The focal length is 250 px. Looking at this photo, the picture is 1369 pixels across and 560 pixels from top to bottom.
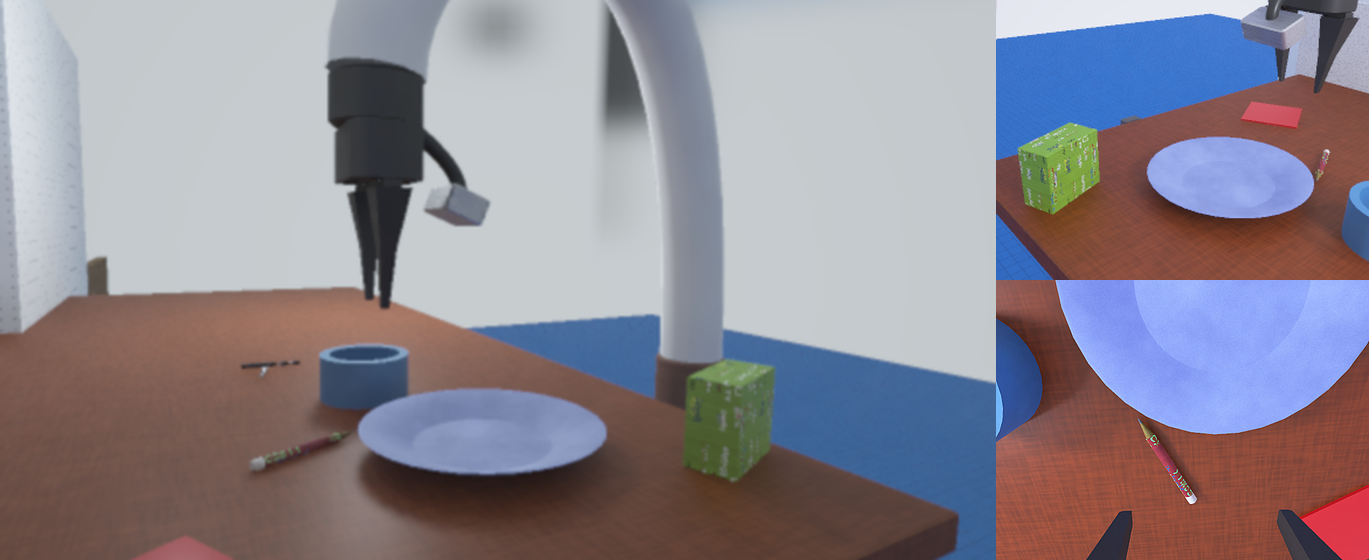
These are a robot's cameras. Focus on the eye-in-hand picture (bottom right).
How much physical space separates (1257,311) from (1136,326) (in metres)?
0.086

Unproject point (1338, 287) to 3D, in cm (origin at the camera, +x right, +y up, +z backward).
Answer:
(10.4, 8.8, -16.3)

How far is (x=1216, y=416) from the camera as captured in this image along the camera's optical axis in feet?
0.624

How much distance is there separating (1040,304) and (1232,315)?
0.136m

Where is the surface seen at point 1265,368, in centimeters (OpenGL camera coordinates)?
(6.3, 3.9, -18.7)

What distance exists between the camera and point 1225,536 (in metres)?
0.261

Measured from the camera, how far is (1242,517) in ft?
0.824

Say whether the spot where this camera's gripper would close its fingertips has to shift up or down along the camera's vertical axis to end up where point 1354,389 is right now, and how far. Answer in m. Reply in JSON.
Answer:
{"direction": "up", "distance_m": 0.060}

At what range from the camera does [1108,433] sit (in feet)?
0.697

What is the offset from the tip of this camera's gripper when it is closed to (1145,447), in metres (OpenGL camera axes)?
(-0.041, 0.010, -0.130)

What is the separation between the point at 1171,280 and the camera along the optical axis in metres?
0.166

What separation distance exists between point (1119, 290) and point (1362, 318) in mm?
163

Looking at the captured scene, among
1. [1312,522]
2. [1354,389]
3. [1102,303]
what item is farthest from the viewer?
[1312,522]

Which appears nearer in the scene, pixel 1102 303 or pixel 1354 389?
pixel 1102 303

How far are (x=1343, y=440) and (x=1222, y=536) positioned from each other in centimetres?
15.2

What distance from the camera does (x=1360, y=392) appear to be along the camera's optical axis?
20.2 centimetres

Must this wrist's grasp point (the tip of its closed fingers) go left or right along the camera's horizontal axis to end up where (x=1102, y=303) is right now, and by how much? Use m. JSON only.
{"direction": "left", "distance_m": 0.061}

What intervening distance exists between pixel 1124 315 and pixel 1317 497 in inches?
9.44

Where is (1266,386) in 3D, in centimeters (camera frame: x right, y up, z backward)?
(6.4, 2.6, -18.7)

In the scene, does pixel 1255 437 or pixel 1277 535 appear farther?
pixel 1277 535

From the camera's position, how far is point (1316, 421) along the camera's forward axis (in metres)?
0.212

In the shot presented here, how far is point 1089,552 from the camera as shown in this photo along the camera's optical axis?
0.874ft

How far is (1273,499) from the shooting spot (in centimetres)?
24.3

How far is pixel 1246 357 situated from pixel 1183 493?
139 millimetres

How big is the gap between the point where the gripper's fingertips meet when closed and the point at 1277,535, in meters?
0.215

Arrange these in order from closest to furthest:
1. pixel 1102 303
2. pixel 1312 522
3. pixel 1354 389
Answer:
pixel 1102 303, pixel 1354 389, pixel 1312 522
